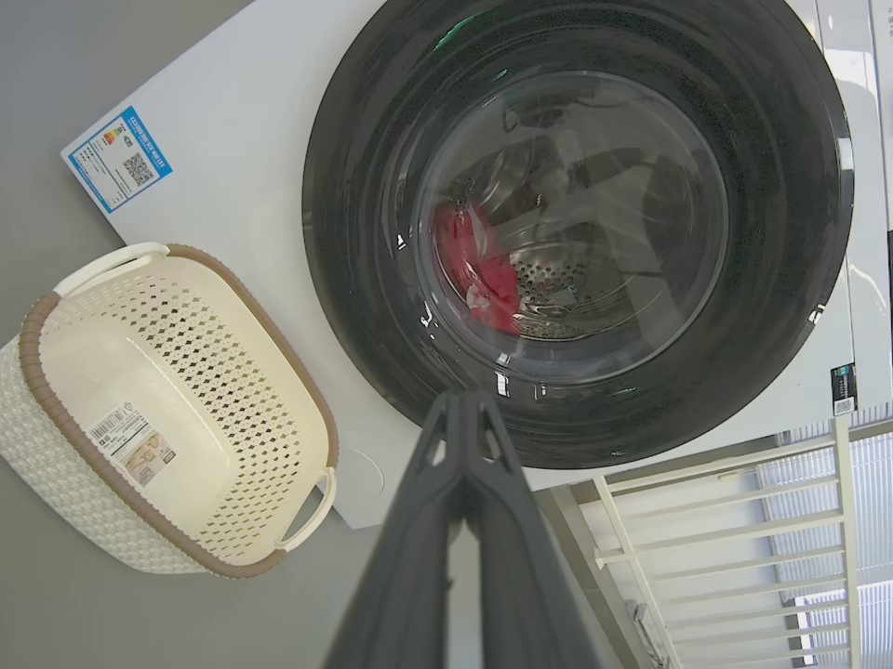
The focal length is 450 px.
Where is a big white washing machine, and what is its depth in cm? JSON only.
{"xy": [606, 210], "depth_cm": 43.4}
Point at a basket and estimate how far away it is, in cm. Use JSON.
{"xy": [155, 419], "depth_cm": 45.7}
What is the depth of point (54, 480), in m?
0.308
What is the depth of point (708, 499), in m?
1.293
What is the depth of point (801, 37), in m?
0.297
